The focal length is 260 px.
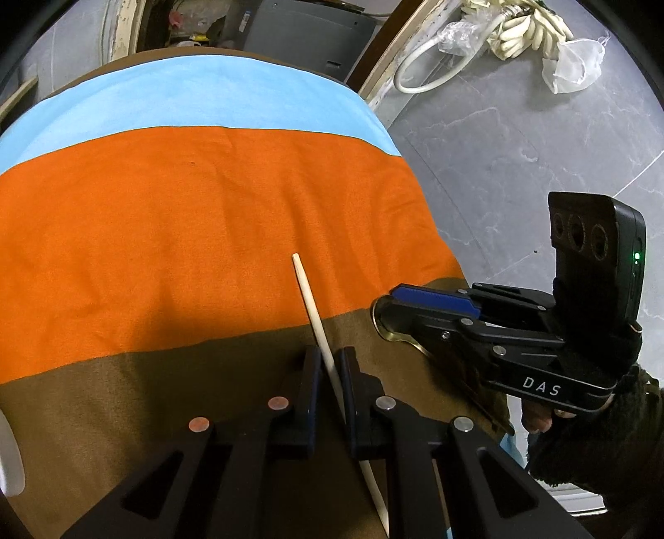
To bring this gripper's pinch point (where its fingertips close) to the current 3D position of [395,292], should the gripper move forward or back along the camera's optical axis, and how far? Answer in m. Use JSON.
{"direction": "forward", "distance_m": 0.024}

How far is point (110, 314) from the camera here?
0.274 feet

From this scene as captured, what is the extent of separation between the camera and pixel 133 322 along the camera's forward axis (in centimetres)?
8.8

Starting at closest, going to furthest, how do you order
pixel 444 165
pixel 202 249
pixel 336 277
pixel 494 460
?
pixel 494 460
pixel 202 249
pixel 336 277
pixel 444 165

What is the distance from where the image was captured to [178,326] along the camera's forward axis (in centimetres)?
9.8

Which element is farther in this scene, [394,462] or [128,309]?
[128,309]

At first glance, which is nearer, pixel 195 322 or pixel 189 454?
pixel 189 454

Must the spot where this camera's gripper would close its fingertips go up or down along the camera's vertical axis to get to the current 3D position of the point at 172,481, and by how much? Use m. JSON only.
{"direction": "down", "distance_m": 0.018}

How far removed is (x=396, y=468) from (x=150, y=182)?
0.559ft

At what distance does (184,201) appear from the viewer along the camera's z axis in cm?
11.8

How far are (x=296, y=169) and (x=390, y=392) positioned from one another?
0.15 metres

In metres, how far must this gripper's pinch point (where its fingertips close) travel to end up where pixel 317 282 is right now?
0.04

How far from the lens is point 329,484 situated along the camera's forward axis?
0.307 feet

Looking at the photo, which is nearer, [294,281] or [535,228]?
[294,281]

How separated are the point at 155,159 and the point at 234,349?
126 millimetres

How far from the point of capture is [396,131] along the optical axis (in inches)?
28.65

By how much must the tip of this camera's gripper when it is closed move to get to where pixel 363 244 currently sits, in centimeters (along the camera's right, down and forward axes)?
(2.4, -6.4, 3.6)

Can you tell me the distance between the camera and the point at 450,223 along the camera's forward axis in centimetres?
66.2

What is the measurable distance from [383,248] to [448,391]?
0.356 feet

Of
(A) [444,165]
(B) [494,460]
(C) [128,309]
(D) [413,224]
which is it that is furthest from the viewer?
(A) [444,165]

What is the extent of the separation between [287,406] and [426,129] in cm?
82.4

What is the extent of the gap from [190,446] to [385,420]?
0.196 feet

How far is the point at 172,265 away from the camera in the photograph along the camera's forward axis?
10.5cm

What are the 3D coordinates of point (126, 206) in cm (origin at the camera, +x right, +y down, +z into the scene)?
(-10.8, -4.4, 10.0)

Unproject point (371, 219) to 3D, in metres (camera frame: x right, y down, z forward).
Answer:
(0.032, -0.051, 0.181)

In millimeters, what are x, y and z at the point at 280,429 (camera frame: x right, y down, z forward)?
(-15, 44, 70)

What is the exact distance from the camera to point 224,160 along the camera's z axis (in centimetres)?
13.9
